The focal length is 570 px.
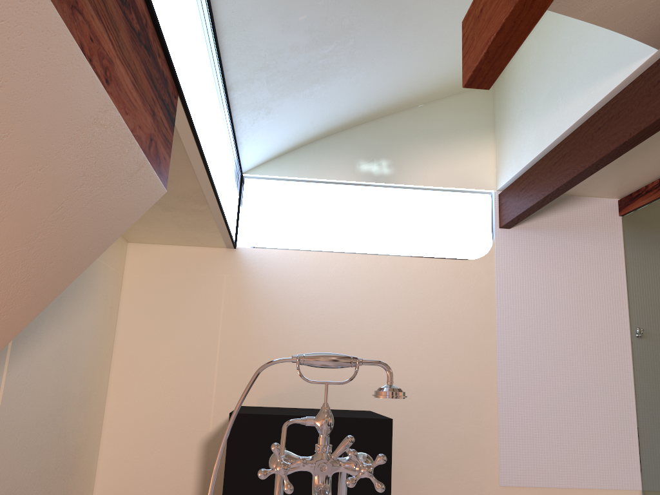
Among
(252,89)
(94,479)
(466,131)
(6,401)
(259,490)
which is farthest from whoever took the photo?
(466,131)

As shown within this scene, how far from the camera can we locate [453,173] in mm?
4651

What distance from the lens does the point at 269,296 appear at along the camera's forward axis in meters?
4.28

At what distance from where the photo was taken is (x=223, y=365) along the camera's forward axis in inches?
163

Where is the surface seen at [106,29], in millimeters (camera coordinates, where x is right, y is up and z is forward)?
(-484, 522, 1237)

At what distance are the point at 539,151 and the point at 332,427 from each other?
10.7ft

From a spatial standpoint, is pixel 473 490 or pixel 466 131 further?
pixel 466 131

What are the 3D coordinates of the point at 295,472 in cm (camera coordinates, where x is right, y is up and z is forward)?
(-18, -106, 300)

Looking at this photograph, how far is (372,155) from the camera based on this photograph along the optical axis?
15.2 ft

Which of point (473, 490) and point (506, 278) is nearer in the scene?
point (473, 490)

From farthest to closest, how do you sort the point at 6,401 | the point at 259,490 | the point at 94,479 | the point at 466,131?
the point at 466,131, the point at 94,479, the point at 259,490, the point at 6,401

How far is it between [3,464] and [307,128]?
291 centimetres

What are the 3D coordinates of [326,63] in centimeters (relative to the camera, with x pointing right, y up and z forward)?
(-2, 127, 351)

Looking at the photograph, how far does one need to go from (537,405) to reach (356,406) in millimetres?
1363

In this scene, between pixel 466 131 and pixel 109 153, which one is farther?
pixel 466 131

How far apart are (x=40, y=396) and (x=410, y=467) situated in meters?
2.52

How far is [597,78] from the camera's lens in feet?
10.5

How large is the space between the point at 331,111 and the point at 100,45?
10.2ft

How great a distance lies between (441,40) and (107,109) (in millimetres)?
3076

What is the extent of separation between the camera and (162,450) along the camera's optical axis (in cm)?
401

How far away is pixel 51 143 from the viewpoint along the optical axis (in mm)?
1214

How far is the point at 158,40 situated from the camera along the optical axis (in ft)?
5.53

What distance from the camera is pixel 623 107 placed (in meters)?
2.94
